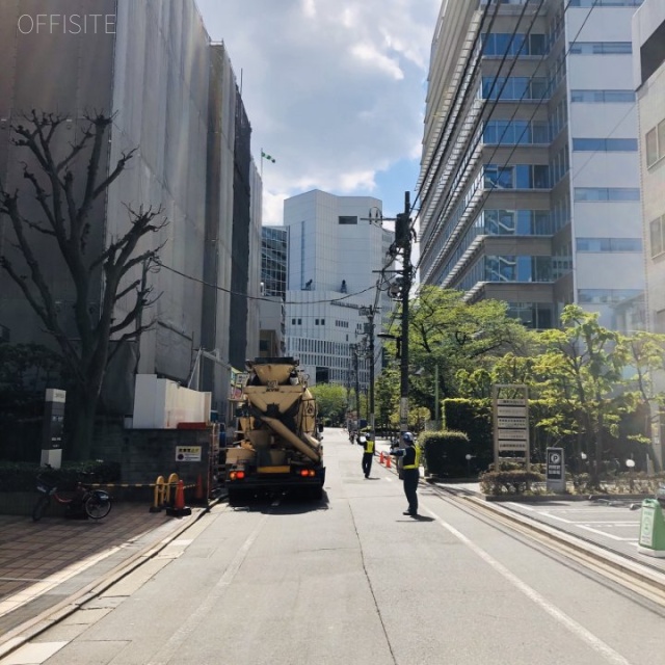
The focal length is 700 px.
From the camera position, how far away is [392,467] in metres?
33.9

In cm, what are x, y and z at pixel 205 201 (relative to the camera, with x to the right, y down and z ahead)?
(-644, -665, 3562)

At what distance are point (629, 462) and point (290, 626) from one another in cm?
1392

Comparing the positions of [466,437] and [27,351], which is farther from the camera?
[466,437]

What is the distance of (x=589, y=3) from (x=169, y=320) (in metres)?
46.4

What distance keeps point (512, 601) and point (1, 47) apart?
2402 cm

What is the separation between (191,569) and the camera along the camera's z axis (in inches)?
391

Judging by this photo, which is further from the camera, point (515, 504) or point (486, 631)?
point (515, 504)

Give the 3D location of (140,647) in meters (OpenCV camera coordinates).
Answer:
(-1.73, 2.84, 6.35)

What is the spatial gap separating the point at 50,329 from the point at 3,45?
11558 mm

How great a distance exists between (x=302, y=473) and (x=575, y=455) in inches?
493

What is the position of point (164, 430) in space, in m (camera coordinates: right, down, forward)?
(-4.64, 2.72, 19.48)

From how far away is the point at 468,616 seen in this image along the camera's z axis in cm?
716

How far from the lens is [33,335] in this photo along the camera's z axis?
22438mm

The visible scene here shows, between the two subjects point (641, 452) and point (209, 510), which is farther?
point (641, 452)

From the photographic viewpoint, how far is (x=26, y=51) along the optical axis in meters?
23.4

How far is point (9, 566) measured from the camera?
388 inches

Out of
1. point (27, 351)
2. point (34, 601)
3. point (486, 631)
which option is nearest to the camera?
point (486, 631)

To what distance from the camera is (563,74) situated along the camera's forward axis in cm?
5525

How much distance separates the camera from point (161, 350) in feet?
87.2

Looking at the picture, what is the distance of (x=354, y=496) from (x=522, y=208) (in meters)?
44.2

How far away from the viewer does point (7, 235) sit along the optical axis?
73.4ft

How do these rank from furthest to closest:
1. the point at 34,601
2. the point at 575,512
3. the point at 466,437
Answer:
1. the point at 466,437
2. the point at 575,512
3. the point at 34,601
